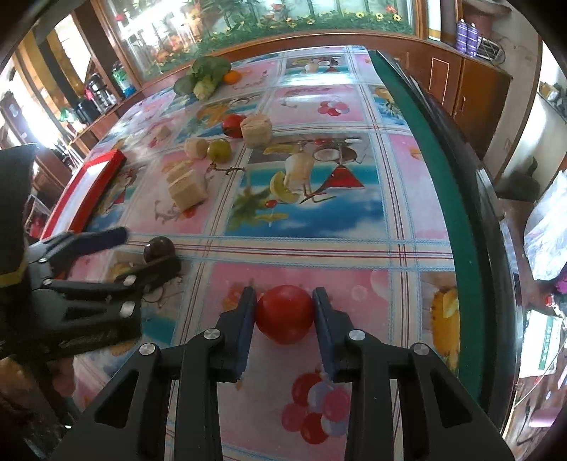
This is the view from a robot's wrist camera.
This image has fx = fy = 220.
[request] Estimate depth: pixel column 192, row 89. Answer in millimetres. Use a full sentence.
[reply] In this image, the depth of pixel column 192, row 89 is roughly 327 mm.
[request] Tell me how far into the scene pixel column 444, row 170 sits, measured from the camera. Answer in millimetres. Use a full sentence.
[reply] Pixel column 444, row 170 has a depth from the camera of 153 mm.
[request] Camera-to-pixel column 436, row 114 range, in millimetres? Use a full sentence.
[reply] In camera coordinates, pixel column 436, row 114 has a depth of 180 mm.
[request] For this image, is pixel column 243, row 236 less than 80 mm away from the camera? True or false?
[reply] false
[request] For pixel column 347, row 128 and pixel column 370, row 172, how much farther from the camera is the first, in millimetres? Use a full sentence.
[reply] The offset in depth of pixel column 347, row 128 relative to pixel column 370, row 172 is 35 mm.
